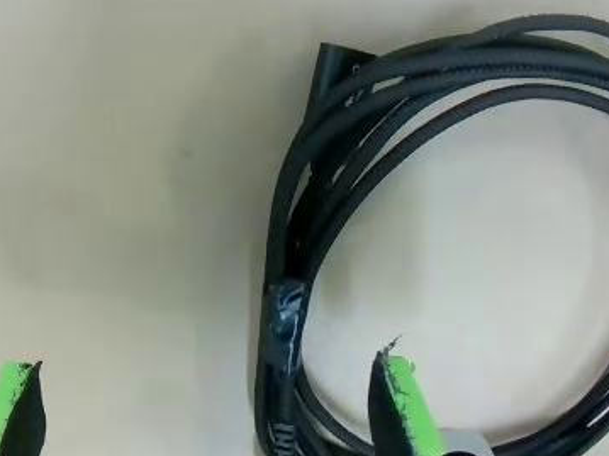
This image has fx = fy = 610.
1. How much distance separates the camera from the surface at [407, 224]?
0.187 m
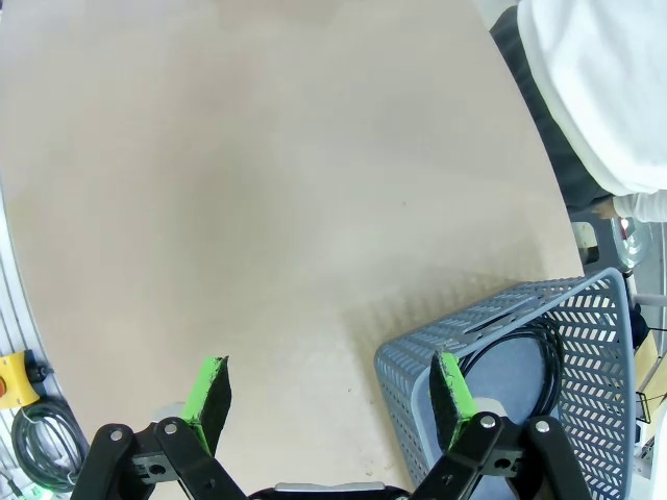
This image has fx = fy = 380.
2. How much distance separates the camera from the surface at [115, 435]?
0.080 m
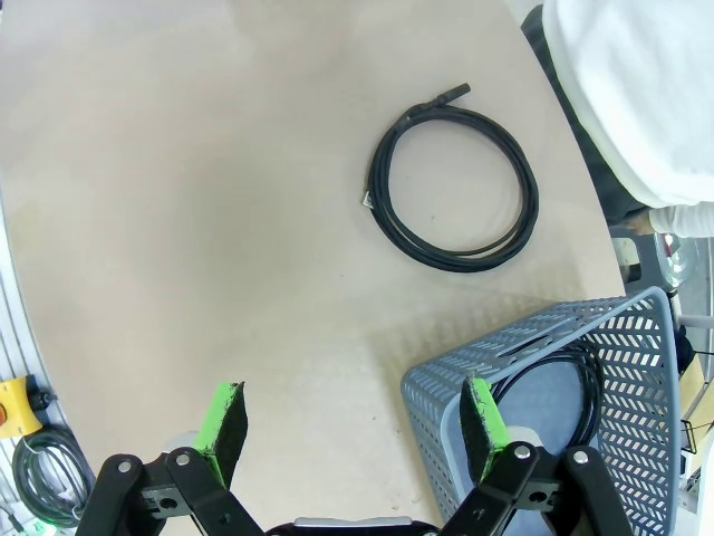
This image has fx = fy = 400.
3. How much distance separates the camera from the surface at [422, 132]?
0.360 m
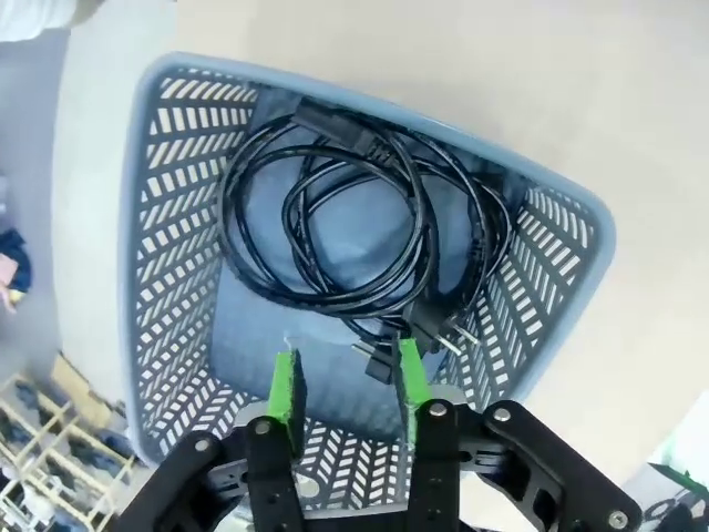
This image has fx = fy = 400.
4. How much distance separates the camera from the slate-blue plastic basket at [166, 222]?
0.221 m
